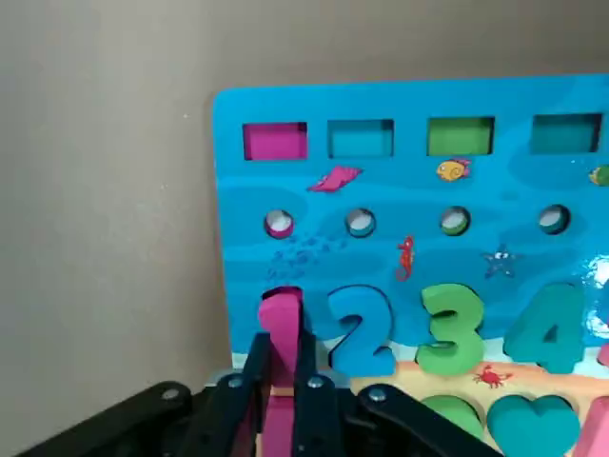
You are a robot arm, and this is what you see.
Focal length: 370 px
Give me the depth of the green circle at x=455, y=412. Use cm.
15.9 cm

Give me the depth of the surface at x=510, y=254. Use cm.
14.4 cm

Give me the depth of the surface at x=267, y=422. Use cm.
16.4 cm

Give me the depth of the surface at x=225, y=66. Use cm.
14.1 cm

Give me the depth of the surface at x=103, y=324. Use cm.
17.0 cm

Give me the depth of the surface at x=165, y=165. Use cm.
15.1 cm

